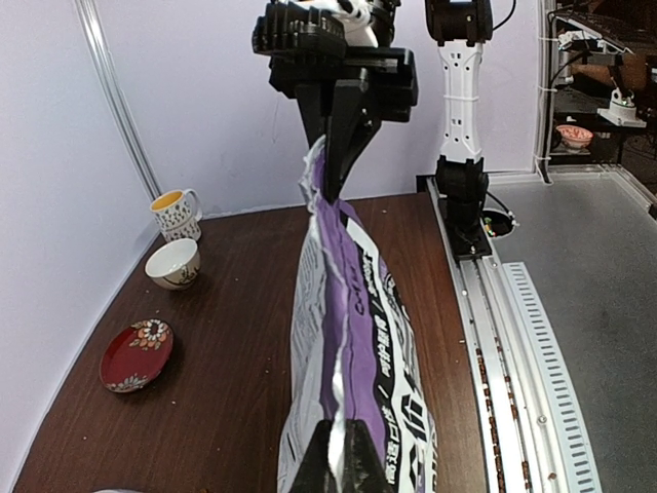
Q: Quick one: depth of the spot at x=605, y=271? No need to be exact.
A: 47 cm
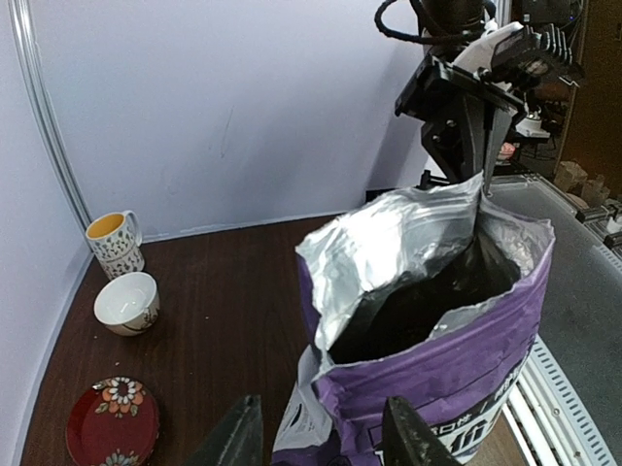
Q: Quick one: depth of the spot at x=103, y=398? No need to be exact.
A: 37 cm
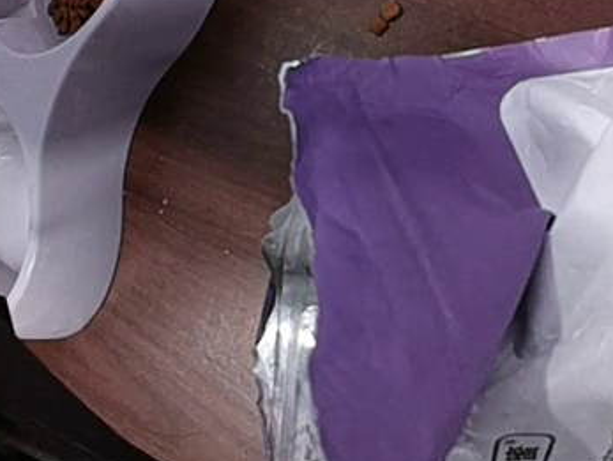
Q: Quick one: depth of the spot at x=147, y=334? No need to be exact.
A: 32 cm
